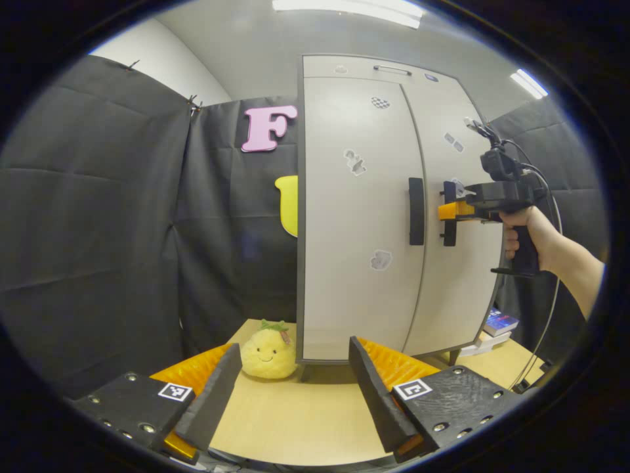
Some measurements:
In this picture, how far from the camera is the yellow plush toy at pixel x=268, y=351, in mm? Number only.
496
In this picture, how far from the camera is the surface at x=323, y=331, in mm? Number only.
442
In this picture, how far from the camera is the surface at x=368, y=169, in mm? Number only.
412
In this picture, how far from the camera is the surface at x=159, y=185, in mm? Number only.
735
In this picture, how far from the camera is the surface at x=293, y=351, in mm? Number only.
518
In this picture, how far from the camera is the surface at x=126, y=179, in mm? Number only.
566
